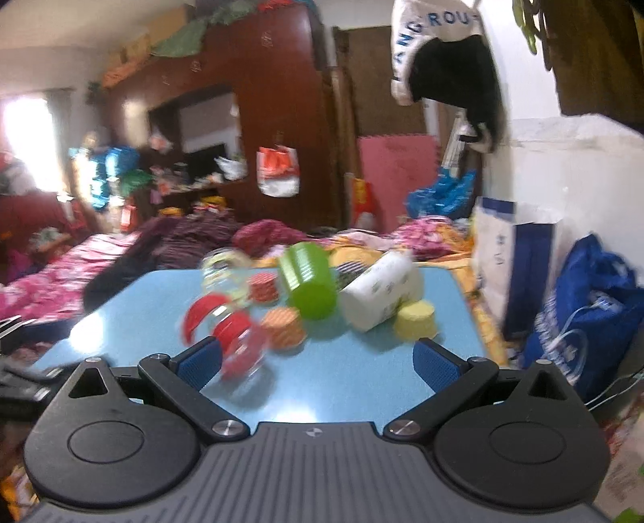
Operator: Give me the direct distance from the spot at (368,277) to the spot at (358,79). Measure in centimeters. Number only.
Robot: 277.9
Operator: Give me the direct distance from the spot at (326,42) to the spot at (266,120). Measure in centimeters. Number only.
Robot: 107.6
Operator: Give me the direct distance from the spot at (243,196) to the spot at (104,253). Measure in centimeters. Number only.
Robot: 137.9
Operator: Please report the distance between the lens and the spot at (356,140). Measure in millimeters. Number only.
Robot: 2546
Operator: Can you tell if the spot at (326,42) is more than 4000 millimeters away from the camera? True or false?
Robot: False.
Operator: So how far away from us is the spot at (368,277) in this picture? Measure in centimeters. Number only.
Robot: 30.9
